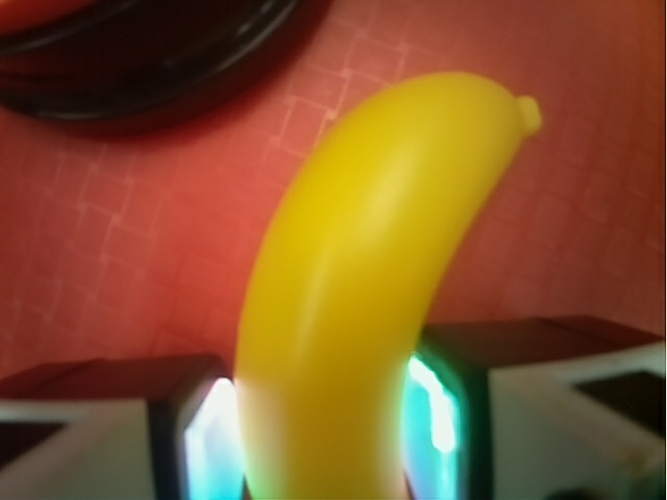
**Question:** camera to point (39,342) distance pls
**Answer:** ~7.7 cm

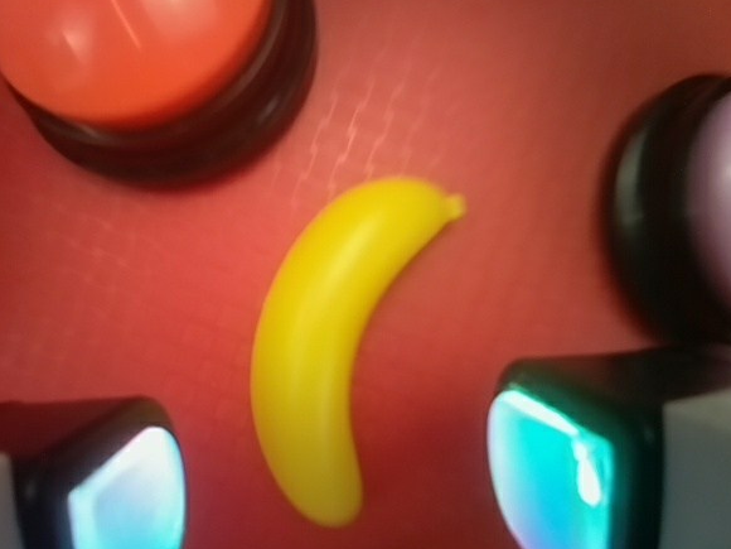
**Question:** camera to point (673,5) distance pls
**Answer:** ~12.3 cm

